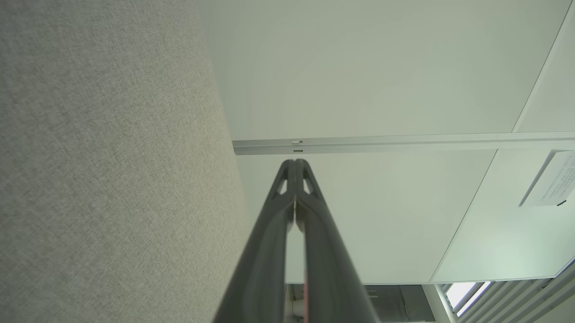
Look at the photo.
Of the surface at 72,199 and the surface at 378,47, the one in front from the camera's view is the surface at 72,199.
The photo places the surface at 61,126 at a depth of 4.8 inches.
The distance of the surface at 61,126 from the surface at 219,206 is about 9.4 inches.
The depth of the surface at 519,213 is 33.0 inches.
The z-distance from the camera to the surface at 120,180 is 6.4 inches.
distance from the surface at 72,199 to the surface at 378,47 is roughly 27.0 inches
